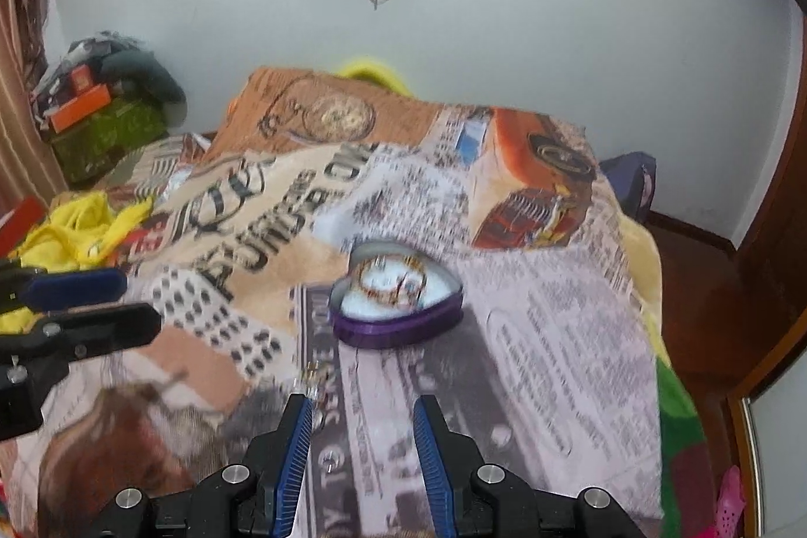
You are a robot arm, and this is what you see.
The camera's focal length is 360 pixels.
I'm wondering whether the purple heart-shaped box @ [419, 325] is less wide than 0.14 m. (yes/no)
yes
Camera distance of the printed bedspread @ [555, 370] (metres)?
Its depth is about 0.234 m.
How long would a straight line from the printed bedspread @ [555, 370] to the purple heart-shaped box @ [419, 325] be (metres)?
My estimate is 0.108 m.
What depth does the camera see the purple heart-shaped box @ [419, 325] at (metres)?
It's about 0.250 m away.
